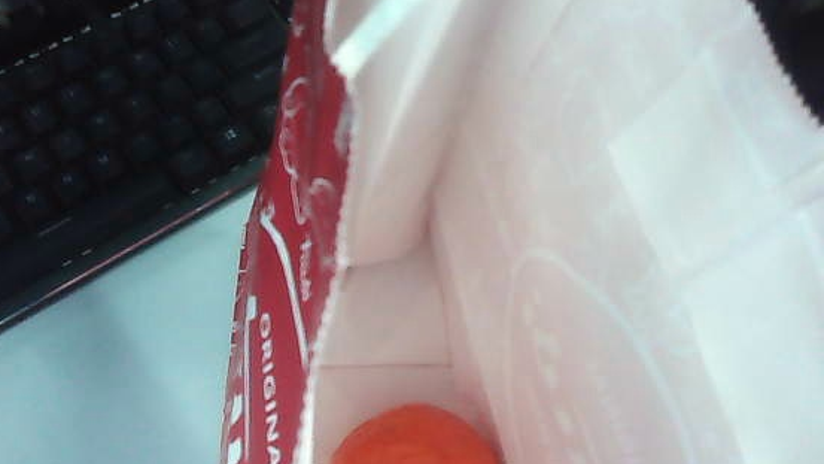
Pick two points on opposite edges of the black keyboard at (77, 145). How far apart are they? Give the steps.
Real span ≈ 13.8 cm
Edges: (6, 23), (137, 248)
Apparent span = √((137 − 6)² + (248 − 23)²) = 260 px
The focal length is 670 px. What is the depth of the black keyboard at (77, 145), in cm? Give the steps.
Depth = focal length × real span ÷ apparent span = 670 × 13.8 ÷ 260 = 35.6 cm
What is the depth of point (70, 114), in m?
0.349
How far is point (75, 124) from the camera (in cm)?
34.8
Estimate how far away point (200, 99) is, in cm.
36.1
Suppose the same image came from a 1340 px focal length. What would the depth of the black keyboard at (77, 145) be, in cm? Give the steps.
Depth = focal length × real span ÷ apparent span = 1340 × 13.8 ÷ 260 = 71.1 cm
